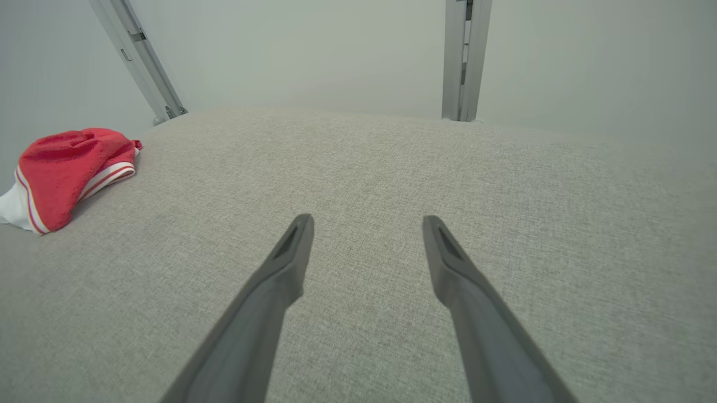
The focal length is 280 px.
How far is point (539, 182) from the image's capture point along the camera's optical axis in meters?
0.222

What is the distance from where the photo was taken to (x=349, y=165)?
27.6 centimetres

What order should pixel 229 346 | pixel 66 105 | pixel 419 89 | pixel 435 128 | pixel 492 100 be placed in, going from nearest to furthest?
pixel 229 346, pixel 435 128, pixel 492 100, pixel 419 89, pixel 66 105

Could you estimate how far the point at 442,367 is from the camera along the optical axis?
133 mm

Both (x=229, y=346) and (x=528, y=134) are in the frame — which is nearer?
(x=229, y=346)

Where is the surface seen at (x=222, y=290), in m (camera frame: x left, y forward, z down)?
(0.092, 0.187, 0.061)

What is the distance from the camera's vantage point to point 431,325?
5.84 inches

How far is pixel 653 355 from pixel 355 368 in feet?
0.465

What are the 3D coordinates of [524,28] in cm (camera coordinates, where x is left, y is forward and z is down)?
(-28.9, 47.0, -30.0)

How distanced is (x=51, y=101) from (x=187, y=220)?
839 mm

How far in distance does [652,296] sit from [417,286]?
0.125 m

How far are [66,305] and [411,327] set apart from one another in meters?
0.263

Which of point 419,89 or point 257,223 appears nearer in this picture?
point 257,223

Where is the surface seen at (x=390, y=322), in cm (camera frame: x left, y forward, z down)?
(-1.8, 15.3, 6.7)

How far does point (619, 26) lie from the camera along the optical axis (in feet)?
1.347

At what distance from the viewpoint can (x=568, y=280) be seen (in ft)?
0.509

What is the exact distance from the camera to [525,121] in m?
0.563

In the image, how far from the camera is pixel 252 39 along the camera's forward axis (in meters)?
0.717

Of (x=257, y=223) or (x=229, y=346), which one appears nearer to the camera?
(x=229, y=346)

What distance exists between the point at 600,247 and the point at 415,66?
53.0 cm

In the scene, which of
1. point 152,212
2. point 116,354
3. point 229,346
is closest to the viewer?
point 229,346

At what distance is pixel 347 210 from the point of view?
0.738 feet

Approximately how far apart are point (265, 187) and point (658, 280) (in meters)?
0.290
